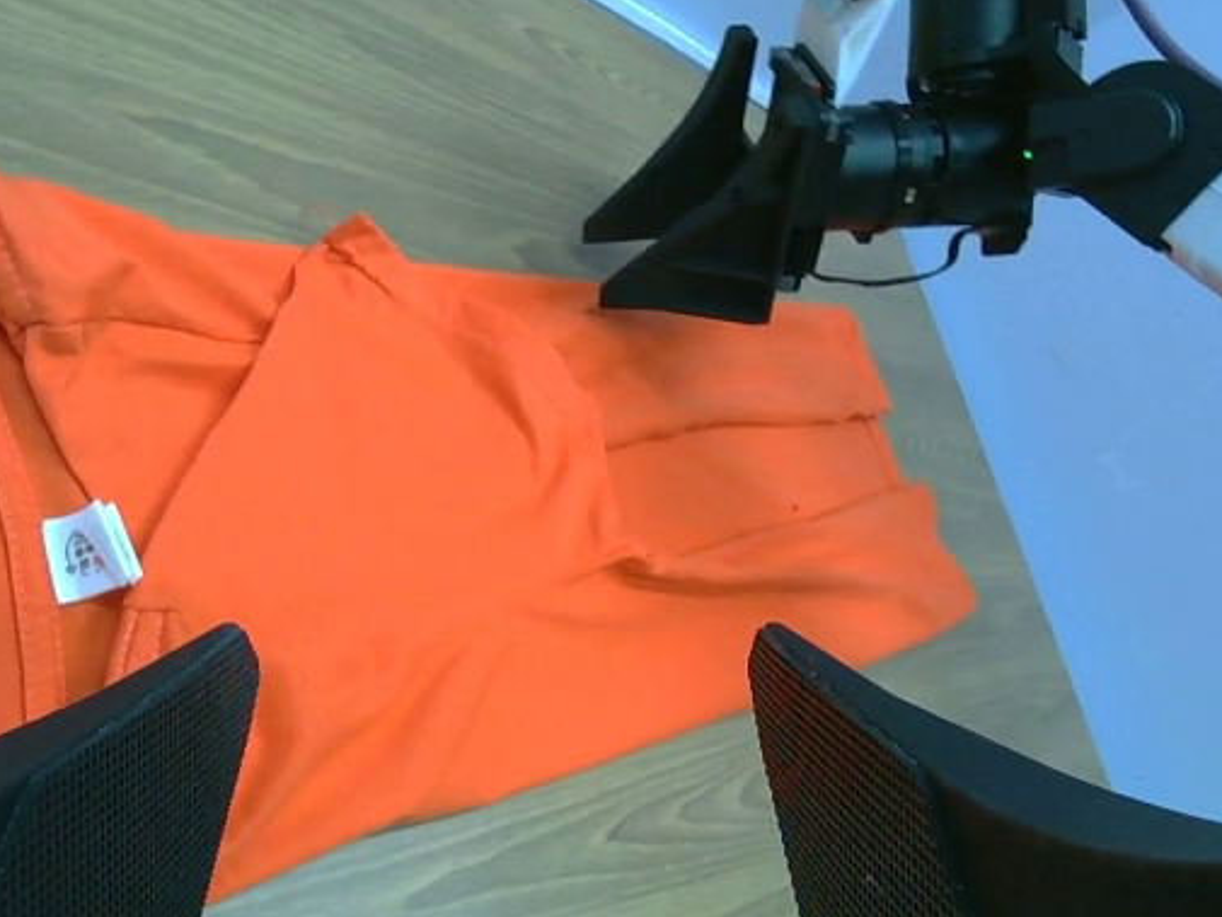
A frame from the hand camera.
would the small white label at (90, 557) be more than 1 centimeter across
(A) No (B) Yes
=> B
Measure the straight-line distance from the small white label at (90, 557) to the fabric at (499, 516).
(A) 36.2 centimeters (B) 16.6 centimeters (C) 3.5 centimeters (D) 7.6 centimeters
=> B
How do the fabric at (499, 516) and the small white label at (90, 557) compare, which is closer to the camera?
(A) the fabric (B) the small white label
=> B
